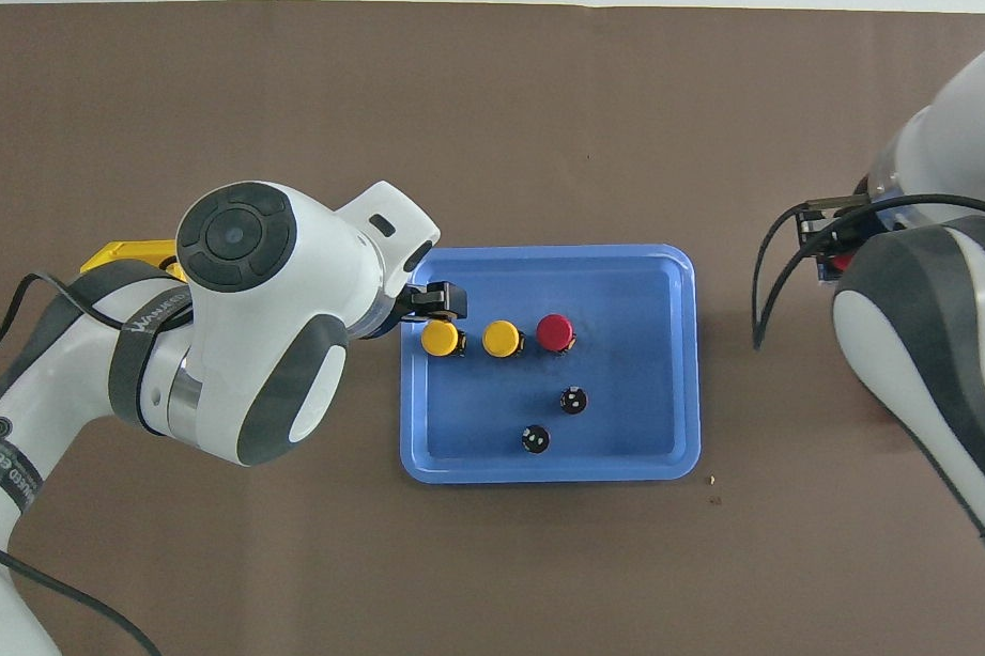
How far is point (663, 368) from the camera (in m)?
0.849
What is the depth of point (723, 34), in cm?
89.0
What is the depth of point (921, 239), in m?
0.369
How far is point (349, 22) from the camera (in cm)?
89.1
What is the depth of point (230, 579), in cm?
81.4
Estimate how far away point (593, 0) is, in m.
0.903
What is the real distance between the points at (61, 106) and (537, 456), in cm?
71.3
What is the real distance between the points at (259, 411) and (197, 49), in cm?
64.3
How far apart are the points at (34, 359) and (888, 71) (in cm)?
89.2
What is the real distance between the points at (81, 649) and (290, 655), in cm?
22.9
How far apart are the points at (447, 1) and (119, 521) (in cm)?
71.7
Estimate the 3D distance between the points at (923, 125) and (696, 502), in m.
0.518
